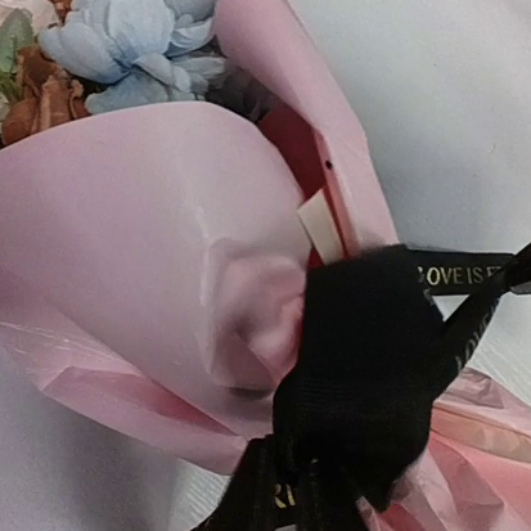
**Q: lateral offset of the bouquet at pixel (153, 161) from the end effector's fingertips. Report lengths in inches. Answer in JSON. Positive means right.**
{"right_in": -1.2}

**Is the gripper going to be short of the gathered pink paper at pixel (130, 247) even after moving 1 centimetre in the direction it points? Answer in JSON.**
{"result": true}

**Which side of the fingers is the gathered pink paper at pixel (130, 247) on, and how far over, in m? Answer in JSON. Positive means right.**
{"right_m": -0.037}

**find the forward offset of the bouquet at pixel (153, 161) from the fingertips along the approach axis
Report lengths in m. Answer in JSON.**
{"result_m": 0.028}

